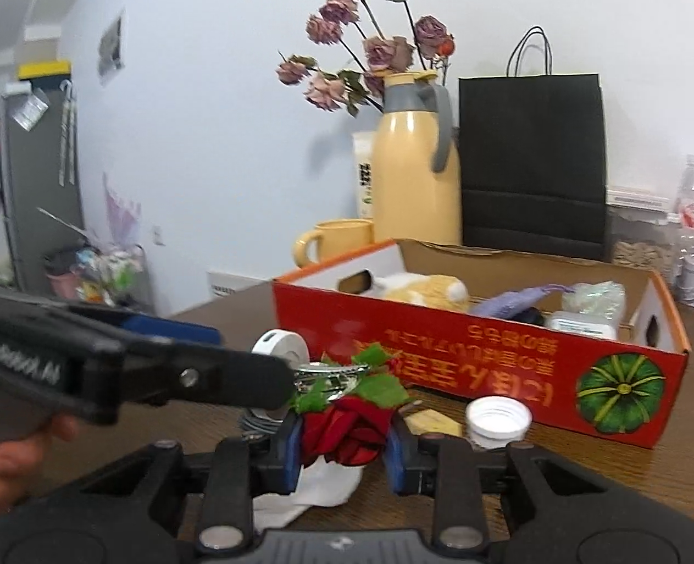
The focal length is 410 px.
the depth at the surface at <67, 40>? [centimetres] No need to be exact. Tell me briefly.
Around 204 cm.

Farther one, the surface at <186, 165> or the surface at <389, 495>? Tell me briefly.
The surface at <186, 165> is deeper.

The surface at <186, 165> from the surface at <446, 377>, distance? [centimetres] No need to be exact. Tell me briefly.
It comes to 136 cm.

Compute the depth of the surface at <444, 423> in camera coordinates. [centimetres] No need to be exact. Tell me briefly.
23 cm.

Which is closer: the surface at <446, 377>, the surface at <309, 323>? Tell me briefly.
It looks like the surface at <446, 377> is nearer.

